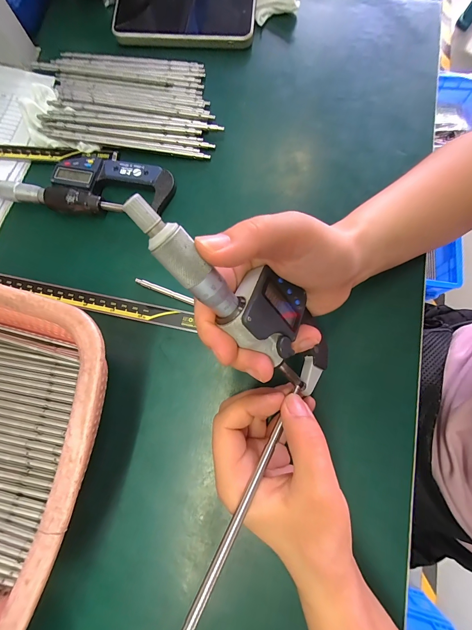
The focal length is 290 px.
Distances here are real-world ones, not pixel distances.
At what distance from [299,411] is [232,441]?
0.043m

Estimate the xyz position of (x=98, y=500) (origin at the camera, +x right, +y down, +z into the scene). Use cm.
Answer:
(-10.6, 14.3, 22.0)

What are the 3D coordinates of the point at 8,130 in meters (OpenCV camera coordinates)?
(-0.231, -0.187, 0.290)

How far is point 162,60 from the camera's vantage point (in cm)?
30.4

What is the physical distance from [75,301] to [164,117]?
200 mm

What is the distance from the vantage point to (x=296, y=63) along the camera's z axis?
307 mm

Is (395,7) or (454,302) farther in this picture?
(454,302)

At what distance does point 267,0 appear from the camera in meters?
0.304

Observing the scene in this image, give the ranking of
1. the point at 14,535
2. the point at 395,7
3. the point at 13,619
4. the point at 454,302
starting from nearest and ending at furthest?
the point at 13,619 → the point at 14,535 → the point at 395,7 → the point at 454,302

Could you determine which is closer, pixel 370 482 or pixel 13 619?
pixel 13 619

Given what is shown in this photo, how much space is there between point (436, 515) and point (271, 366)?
0.318 metres

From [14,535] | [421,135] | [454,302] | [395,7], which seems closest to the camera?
[14,535]

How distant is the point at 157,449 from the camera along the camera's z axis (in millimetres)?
228

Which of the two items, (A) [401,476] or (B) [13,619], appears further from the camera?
(A) [401,476]

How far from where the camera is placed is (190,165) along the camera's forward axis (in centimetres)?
28.4

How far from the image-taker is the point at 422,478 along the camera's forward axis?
31.2cm

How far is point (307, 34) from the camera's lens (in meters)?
0.309

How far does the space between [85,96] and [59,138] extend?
0.052 metres

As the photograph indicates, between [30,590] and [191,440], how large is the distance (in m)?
0.116

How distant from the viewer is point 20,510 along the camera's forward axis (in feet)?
0.677

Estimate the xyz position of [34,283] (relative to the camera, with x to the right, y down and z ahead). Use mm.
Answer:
(-181, -29, 257)

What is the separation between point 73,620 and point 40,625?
0.073ft

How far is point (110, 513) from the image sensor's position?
0.724ft
